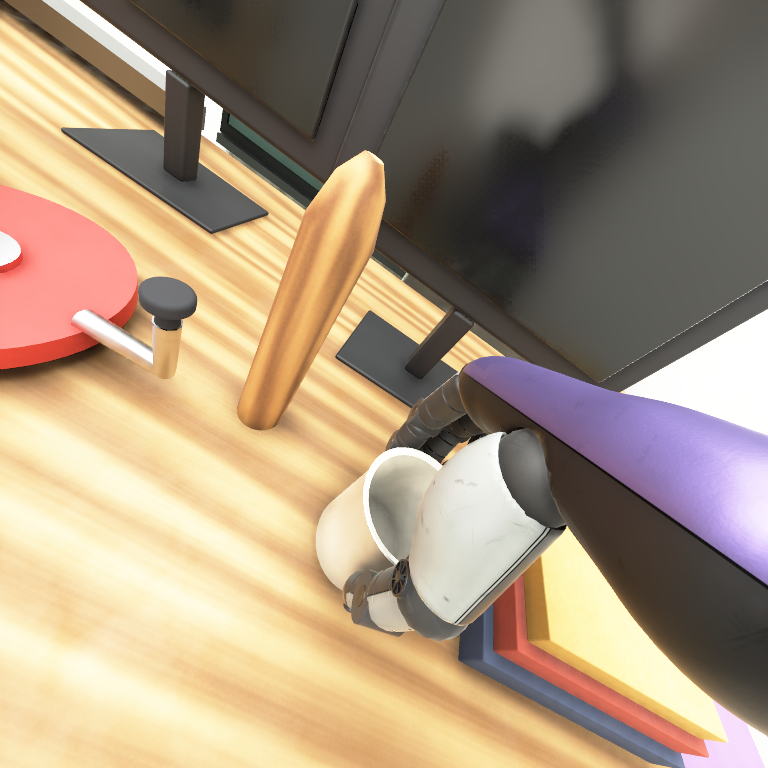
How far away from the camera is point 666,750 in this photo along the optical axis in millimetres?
304

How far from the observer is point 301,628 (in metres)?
0.244

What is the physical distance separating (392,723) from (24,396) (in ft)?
1.271

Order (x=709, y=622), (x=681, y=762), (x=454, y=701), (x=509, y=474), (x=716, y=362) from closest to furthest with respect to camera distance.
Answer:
(x=709, y=622)
(x=509, y=474)
(x=454, y=701)
(x=681, y=762)
(x=716, y=362)

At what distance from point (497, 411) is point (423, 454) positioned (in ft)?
0.446

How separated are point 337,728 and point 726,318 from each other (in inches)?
21.07

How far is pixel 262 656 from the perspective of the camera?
0.223 metres

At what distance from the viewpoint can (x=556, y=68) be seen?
0.256 meters

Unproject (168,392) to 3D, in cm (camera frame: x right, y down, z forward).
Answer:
(-21.2, 0.8, 29.9)

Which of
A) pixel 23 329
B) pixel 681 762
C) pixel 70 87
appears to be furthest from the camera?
pixel 70 87

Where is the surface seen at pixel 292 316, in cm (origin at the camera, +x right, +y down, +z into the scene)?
(-6.5, -4.8, 21.6)

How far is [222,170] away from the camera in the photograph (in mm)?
602

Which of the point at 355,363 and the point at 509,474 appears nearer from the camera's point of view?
the point at 509,474

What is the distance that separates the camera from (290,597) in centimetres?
25.2

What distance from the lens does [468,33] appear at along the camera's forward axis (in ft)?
0.845

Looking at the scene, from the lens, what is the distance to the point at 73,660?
0.593 ft

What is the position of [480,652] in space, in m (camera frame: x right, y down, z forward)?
(0.086, 0.240, 0.272)

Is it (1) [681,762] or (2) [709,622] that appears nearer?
(2) [709,622]

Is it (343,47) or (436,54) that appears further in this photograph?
(343,47)

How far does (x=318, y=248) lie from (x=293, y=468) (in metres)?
0.224

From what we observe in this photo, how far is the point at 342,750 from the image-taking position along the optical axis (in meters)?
0.215

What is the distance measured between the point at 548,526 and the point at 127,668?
0.865 feet

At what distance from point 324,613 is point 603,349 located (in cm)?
42.5
